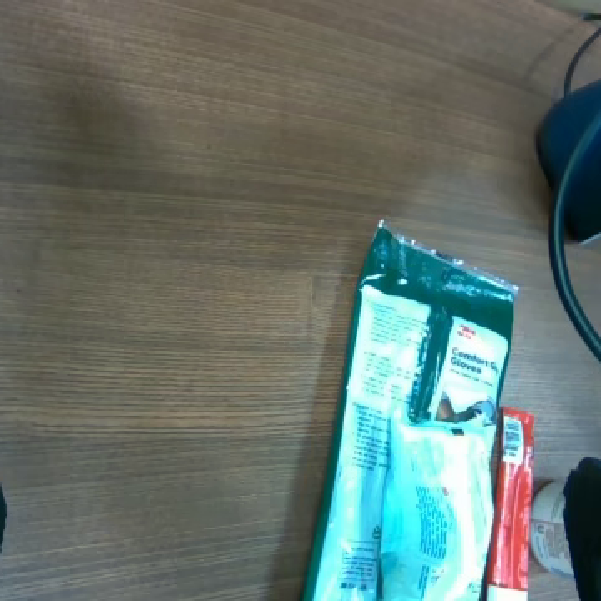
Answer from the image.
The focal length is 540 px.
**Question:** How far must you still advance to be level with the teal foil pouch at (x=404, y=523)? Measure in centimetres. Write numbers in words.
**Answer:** sixteen centimetres

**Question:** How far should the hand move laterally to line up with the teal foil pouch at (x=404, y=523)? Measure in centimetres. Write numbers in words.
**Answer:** right seven centimetres

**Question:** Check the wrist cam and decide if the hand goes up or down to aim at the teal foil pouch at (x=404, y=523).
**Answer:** down

